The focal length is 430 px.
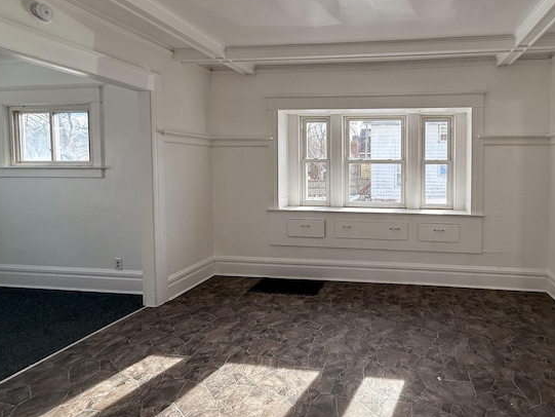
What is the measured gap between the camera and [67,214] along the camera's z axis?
515cm

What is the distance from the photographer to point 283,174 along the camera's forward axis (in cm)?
570

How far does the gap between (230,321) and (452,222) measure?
2858 millimetres

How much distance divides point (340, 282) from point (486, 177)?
213 cm

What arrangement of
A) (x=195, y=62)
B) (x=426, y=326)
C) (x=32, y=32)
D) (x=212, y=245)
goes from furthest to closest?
1. (x=212, y=245)
2. (x=195, y=62)
3. (x=426, y=326)
4. (x=32, y=32)

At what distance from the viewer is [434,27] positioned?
152 inches

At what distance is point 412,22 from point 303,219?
102 inches

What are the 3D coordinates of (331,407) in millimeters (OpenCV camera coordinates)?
(325, 1183, 2499)

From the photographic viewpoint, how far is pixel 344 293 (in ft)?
15.9

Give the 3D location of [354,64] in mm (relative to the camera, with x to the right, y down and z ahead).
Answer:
(916, -1705, 5097)

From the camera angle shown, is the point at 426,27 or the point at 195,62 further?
the point at 195,62

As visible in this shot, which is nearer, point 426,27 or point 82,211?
point 426,27

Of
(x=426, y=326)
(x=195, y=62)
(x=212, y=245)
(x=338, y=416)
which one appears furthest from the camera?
(x=212, y=245)

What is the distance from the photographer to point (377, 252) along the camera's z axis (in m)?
5.28

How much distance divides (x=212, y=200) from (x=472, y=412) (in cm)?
403

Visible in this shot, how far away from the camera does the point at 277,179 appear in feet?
18.0

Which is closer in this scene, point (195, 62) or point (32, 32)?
point (32, 32)

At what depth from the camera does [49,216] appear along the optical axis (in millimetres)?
5212

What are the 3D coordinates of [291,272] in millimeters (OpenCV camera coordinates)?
(190, 834, 5527)

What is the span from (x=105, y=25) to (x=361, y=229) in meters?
3.46

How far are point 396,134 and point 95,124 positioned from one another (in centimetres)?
366

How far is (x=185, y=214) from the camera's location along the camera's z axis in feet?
16.4

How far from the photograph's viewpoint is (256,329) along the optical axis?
12.5 ft
